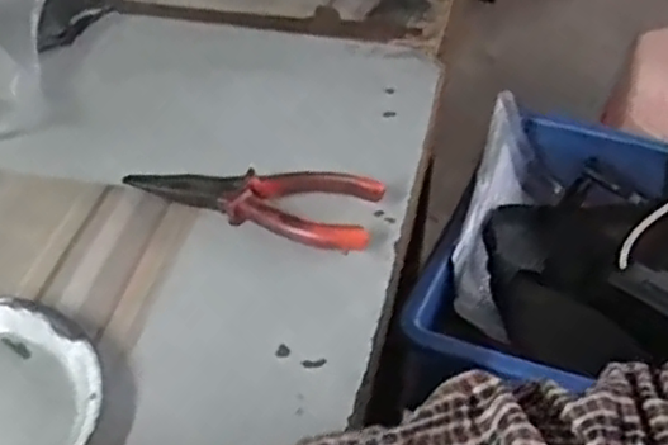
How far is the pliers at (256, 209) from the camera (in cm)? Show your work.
Opposite edges: (128, 175), (372, 201)
Physical span across the view ≈ 13.9 cm
Span in the image = √((372 - 128)² + (201 - 175)²) = 245 px
Focal length ≈ 840 px
Depth = focal length × physical span / span in the image = 840 × 13.9 / 245 = 47.7 cm
